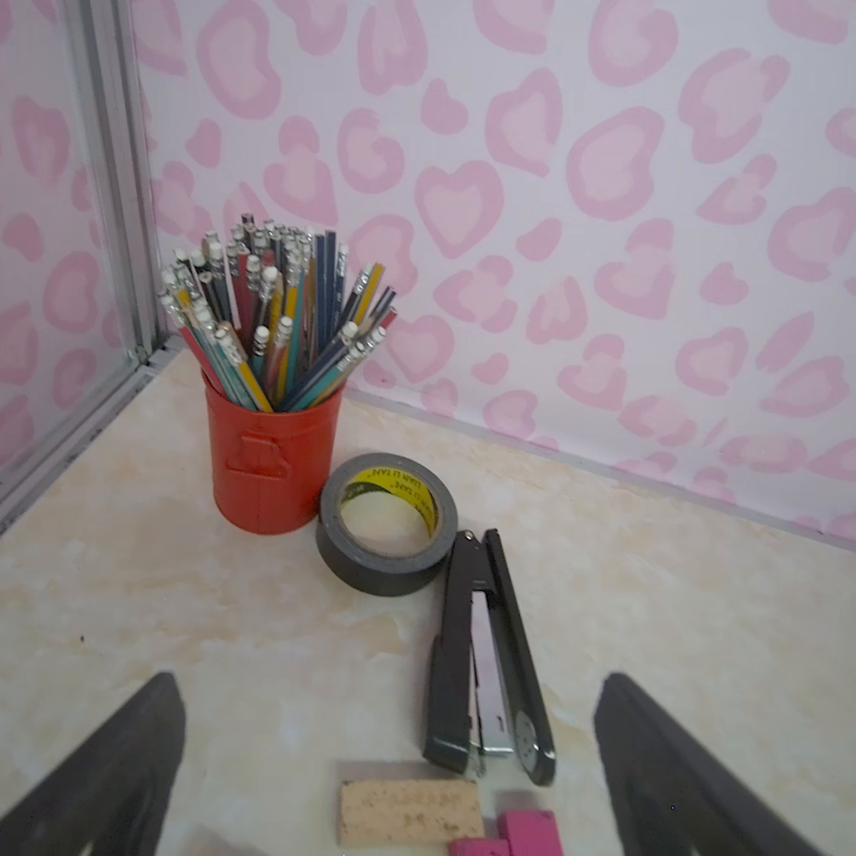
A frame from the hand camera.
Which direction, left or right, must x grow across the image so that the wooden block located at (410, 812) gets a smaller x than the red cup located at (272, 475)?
left

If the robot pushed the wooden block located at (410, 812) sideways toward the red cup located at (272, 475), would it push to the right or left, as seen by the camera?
left

